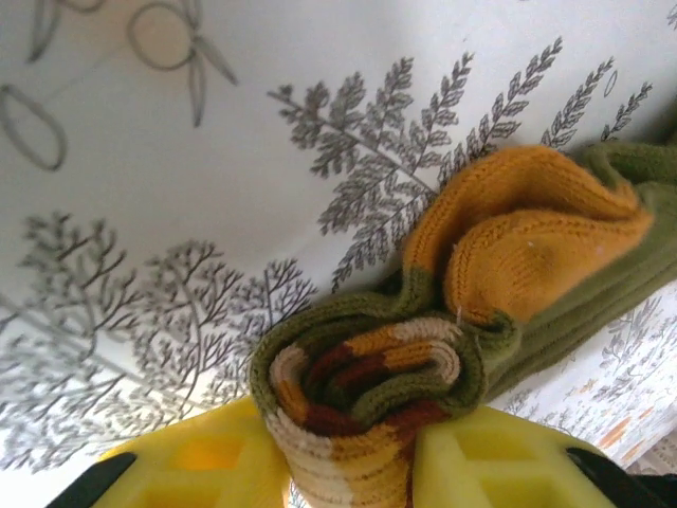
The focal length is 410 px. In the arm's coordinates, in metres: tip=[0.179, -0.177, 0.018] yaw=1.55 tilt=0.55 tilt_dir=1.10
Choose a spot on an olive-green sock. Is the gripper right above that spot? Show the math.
Olive-green sock: pixel (530, 243)
Going straight down, the gripper lands at: (331, 376)
Error right in the image ≈ 0.039 m
Error up in the image ≈ 0.034 m
Image right, in the arm's axes = (cos(yaw), sin(yaw)) = (cos(1.55), sin(1.55)) = (0.021, 1.000)
Image up, in the arm's axes = (-sin(yaw), cos(yaw)) = (-1.000, 0.021)
Move = error right * image right + error up * image up = 0.039 * (0.021, 1.000) + 0.034 * (-1.000, 0.021) = (-0.033, 0.040) m
Target = tip + move = (0.179, -0.177) + (-0.033, 0.040) = (0.146, -0.137) m
Length of the move = sqrt((-0.033)^2 + 0.040^2) = 0.052 m
Lined up (within 0.02 m)? 0.052 >= 0.02, so no
